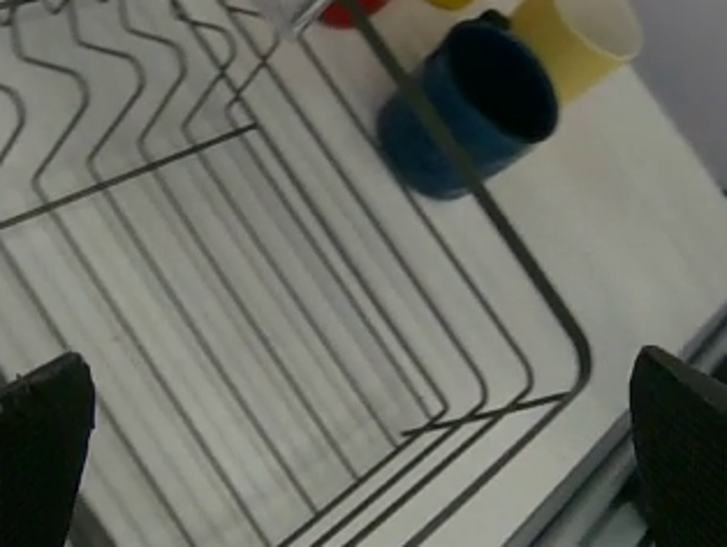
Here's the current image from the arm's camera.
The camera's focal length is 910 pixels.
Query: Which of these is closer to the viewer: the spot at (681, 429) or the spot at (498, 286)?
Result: the spot at (681, 429)
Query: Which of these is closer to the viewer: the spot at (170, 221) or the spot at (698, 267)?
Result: the spot at (170, 221)
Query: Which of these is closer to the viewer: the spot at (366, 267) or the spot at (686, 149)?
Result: the spot at (366, 267)
